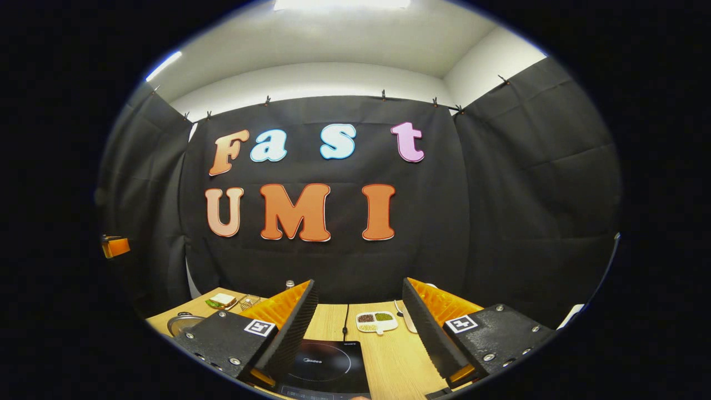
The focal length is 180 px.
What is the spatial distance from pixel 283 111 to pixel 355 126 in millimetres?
472

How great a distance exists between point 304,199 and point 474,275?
1070 mm

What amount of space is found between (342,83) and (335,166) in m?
0.771

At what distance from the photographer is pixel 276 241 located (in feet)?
2.643

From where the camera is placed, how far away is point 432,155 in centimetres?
92.3

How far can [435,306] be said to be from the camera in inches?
3.66

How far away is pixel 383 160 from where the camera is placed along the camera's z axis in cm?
88.4

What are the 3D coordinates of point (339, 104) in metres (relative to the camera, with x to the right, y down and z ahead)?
(-0.100, -0.695, 0.919)

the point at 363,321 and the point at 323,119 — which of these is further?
the point at 323,119

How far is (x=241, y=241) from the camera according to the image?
31.14 inches

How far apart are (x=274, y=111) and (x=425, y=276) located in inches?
56.62

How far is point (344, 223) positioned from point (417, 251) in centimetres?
42.1

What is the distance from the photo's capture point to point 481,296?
0.691 meters

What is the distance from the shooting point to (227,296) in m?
0.576

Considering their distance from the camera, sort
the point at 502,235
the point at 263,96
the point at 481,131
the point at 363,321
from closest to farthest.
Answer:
the point at 363,321 → the point at 502,235 → the point at 481,131 → the point at 263,96

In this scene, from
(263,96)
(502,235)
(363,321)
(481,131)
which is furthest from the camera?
(263,96)

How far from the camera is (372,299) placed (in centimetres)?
81.9

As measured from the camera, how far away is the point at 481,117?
0.779 m

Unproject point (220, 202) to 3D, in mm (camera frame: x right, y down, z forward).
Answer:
(-781, -13, 799)

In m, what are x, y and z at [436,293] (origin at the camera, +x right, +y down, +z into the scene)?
(0.060, 0.075, 0.107)

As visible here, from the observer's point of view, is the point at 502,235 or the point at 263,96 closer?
the point at 502,235

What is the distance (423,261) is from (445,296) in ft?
2.849

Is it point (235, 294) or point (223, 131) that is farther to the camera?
point (223, 131)
